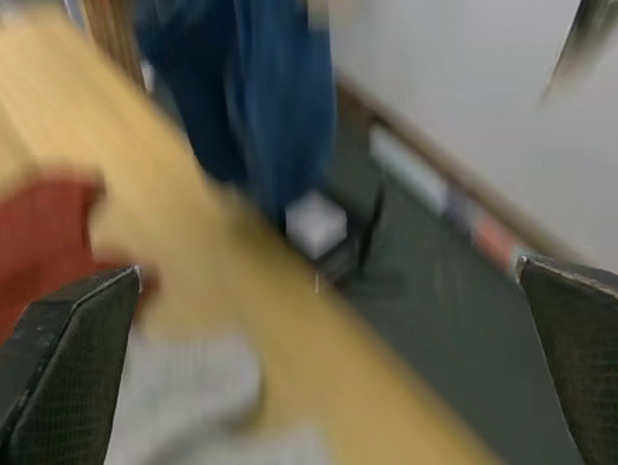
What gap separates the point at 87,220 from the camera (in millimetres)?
390

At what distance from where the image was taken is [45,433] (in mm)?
63

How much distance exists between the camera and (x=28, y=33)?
56.8 cm

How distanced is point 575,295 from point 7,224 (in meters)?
0.383

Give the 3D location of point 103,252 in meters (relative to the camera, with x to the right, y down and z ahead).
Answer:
(-0.141, 0.014, 0.371)

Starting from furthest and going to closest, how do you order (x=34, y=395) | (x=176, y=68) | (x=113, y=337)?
(x=176, y=68)
(x=113, y=337)
(x=34, y=395)

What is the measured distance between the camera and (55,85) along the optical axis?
50.2cm

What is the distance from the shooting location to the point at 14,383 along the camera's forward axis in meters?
0.062

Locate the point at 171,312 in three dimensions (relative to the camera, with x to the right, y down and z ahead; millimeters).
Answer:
(-86, 50, 343)

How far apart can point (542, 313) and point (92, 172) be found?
1.285ft

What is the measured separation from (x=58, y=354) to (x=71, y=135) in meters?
0.434

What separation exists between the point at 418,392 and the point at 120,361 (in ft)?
0.835

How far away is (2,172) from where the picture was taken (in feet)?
1.373

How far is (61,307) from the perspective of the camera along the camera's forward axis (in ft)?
0.247

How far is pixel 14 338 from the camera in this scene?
0.070m

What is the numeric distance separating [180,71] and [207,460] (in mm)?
196

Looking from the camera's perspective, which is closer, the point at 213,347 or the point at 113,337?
the point at 113,337

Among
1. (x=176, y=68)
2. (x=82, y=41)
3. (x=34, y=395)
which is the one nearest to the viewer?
(x=34, y=395)

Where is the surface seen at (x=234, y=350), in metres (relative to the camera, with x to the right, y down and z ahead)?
(-0.044, 0.068, 0.321)

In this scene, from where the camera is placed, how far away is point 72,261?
35.9 cm

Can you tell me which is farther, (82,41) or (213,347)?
(82,41)
